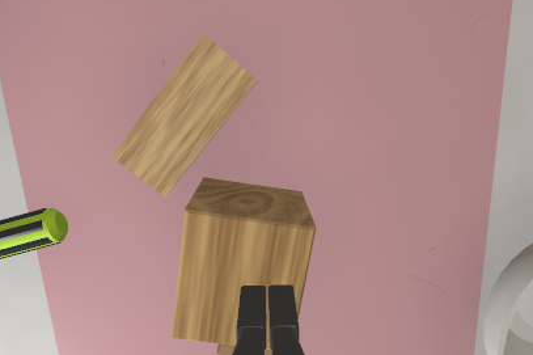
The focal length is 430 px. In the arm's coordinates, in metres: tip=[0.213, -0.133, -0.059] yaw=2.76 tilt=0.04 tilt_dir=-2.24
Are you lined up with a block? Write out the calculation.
Block: pixel (237, 254)
Where the gripper would land: (266, 279)
Error right in the picture ~ -0.012 m
Error up in the picture ~ 0.011 m
Picture right, in the arm's axes = (cos(yaw), sin(yaw)) = (cos(2.76), sin(2.76)) = (-0.928, 0.372)
Picture up, in the arm's axes = (-sin(yaw), cos(yaw)) = (-0.372, -0.928)
Move = error right * picture right + error up * picture up = -0.012 * (-0.928, 0.372) + 0.011 * (-0.372, -0.928) = (0.007, -0.015) m
Goal = tip + move = (0.213, -0.133) + (0.007, -0.015) = (0.220, -0.148) m
Distance to move = sqrt(0.007**2 + (-0.015)**2) = 0.017 m
Lined up (within 0.02 m)? 0.017 < 0.02, so yes
